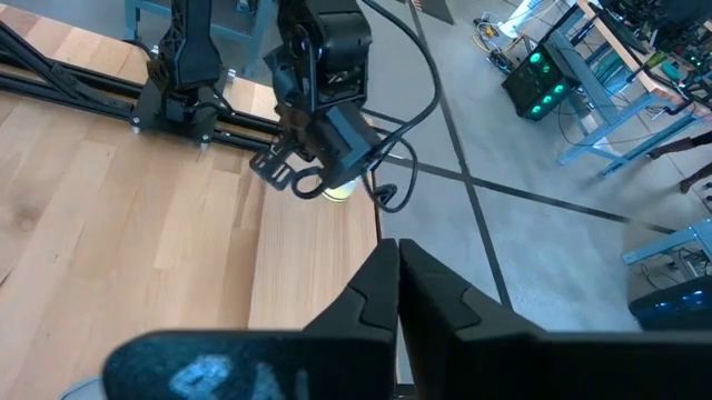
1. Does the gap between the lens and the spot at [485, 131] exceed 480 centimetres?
nope
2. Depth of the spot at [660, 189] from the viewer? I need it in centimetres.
~371.0 centimetres
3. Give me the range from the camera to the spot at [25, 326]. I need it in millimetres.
~399 millimetres
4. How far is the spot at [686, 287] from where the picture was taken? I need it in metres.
~2.099 metres
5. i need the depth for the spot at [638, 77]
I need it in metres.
~2.628 metres
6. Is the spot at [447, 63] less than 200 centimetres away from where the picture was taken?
nope
